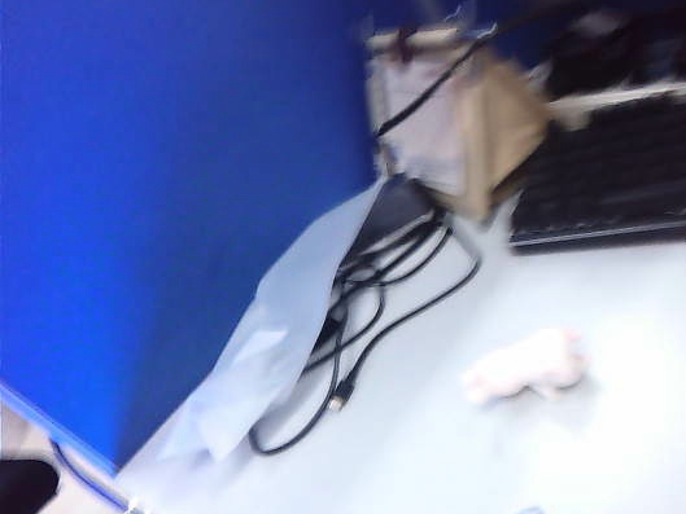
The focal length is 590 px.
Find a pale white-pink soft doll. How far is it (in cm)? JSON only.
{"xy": [542, 363], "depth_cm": 34.5}
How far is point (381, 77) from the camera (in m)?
0.572
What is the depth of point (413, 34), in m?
0.510
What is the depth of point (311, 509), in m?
0.367
